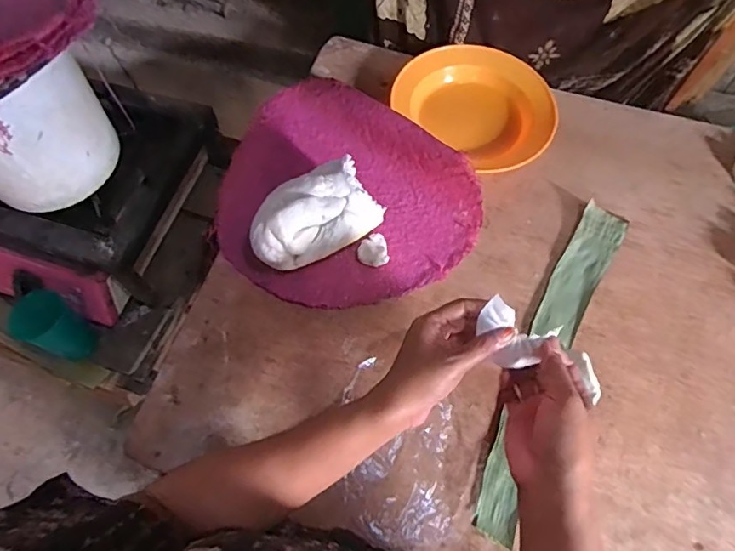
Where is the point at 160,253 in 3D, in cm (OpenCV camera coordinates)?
(-36.5, -3.8, 87.8)

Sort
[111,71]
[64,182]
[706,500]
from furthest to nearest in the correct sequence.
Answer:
1. [111,71]
2. [64,182]
3. [706,500]

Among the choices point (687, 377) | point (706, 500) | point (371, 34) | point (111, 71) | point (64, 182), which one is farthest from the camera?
point (111, 71)

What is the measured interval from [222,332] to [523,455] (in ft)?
1.142

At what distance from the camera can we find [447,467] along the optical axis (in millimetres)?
528

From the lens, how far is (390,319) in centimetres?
58.9

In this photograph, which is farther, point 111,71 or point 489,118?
point 111,71

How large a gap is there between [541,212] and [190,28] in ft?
2.455

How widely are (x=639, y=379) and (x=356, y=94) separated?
493 millimetres

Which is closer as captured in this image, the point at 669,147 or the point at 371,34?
the point at 669,147

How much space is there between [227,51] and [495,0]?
1.713ft

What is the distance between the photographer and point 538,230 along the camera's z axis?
65.0cm

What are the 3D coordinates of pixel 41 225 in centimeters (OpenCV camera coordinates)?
(-47.7, -7.3, 72.5)

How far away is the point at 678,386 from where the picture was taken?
1.889ft

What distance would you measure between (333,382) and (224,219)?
252 millimetres

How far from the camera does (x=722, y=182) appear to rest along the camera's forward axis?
69.3 centimetres

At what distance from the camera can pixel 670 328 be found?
604mm

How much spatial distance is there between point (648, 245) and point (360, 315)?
37.6 cm

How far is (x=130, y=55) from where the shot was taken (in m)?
1.070

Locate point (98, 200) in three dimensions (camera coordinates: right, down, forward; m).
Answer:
(-0.423, -0.118, 0.780)

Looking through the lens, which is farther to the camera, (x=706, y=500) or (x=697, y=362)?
(x=697, y=362)

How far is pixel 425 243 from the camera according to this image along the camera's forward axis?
636 millimetres

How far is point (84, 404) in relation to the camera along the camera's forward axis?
1.471 meters
